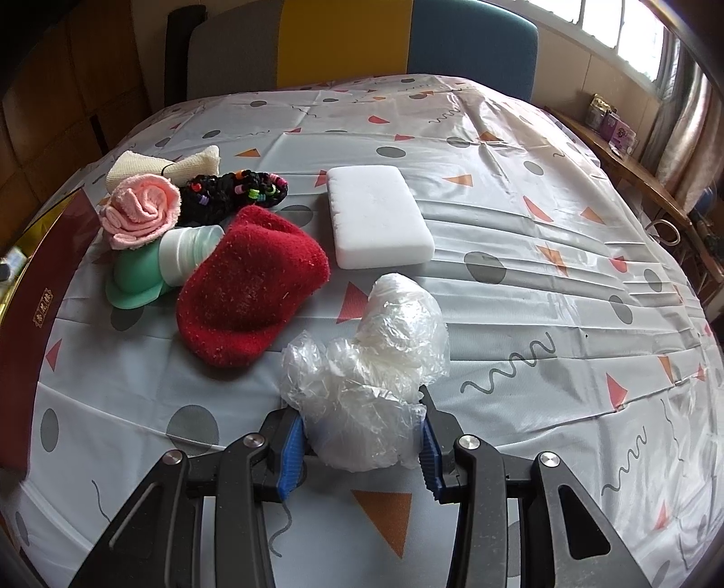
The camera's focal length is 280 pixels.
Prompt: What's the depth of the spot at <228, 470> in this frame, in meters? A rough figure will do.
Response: Close to 0.06 meters.

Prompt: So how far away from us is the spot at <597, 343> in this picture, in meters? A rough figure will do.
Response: Looks like 0.14 meters.

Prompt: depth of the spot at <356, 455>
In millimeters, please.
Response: About 89 millimeters.

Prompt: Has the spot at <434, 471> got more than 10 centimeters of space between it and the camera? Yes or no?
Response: no

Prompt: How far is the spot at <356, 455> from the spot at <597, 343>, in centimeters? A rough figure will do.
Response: It comes to 18 centimeters.

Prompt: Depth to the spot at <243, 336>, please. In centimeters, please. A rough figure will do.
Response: The camera is 12 centimeters from the spot at <243, 336>.

